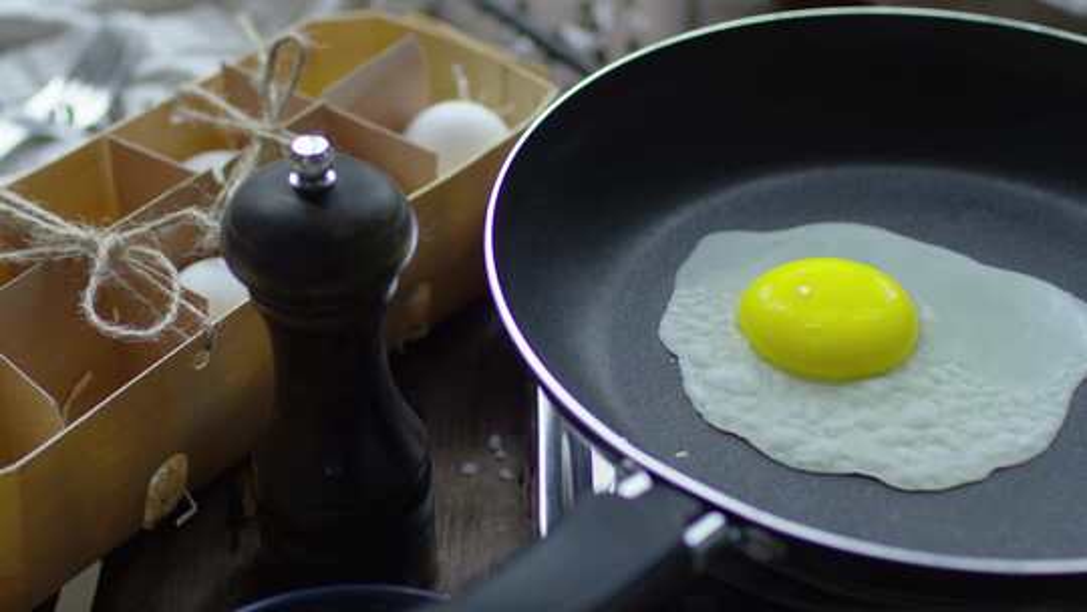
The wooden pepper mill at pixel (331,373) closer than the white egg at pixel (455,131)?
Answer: yes
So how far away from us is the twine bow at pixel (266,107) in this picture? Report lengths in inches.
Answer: approx. 31.1 inches
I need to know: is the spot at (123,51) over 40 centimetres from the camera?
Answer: yes
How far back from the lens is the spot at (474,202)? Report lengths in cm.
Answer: approx. 78.5 centimetres
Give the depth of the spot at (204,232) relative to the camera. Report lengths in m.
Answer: approx. 0.739 metres
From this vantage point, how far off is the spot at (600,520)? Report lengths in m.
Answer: approx. 0.585 metres
